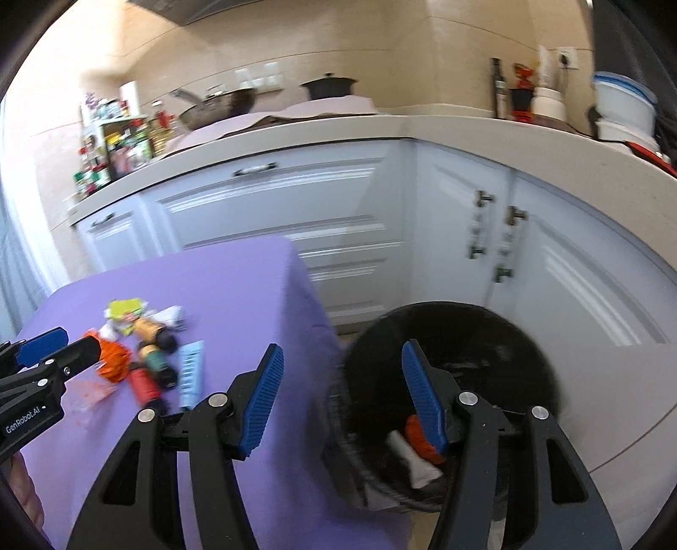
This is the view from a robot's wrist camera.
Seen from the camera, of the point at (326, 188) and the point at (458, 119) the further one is the point at (326, 188).
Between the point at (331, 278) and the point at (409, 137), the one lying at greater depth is the point at (331, 278).
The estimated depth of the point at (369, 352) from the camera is 12 inches.
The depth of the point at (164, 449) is 2 inches.
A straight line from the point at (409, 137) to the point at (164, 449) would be 28 inches long.
